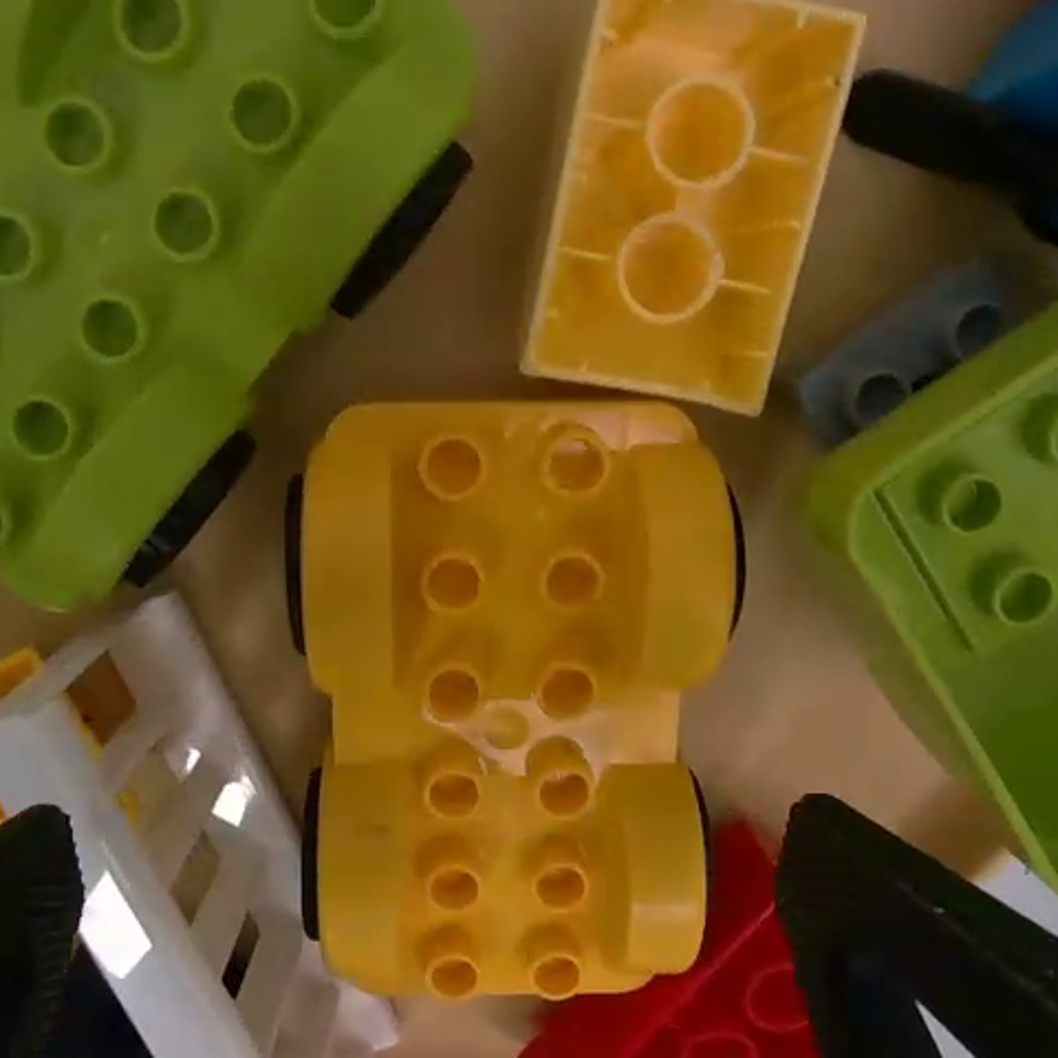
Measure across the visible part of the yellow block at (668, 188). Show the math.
Real size ≈ 3.3 cm
Opposite edges: (562, 163), (812, 223)
Apparent size = √((812 − 562)² + (223 − 163)²) = 257 px
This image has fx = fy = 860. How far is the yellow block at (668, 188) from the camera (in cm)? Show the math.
Distance from the camera = focal length × real size / apparent size = 860 × 3.3 / 257 = 11.0 cm
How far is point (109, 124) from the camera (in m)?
0.10
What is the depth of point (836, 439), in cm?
13.5
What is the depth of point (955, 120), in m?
0.12
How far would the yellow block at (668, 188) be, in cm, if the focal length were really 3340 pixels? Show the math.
Distance from the camera = focal length × real size / apparent size = 3340 × 3.3 / 257 = 42.9 cm
